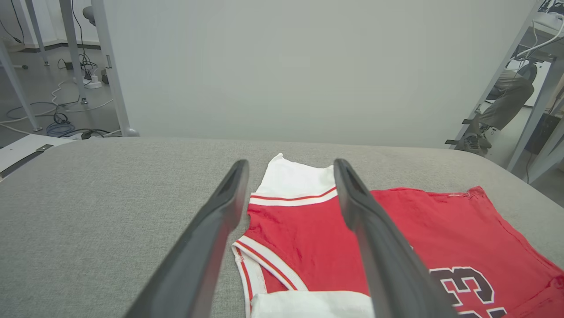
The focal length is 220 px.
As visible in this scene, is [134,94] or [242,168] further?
[134,94]

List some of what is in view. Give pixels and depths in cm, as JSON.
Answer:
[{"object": "shirt", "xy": [304, 239], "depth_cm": 26.2}]

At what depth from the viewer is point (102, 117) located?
1.20 meters

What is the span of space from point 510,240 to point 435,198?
119mm

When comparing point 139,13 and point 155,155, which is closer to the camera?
point 155,155

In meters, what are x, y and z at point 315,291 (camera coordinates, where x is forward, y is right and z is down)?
(0.213, 0.034, 0.142)

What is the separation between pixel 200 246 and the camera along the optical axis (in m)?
0.06

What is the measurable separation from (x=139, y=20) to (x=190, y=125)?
0.976ft

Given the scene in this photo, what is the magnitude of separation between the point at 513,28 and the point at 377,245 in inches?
38.50

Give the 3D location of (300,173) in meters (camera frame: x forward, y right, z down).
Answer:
(0.369, 0.034, 0.039)

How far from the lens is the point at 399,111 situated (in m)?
0.74

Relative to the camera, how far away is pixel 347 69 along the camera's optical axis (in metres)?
0.64

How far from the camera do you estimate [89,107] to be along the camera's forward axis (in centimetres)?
127.0

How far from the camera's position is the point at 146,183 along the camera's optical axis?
312 millimetres

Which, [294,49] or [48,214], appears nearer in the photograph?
[48,214]

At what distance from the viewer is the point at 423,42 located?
24.29 inches

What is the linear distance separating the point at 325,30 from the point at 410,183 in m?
0.44

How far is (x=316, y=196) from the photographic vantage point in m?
0.32
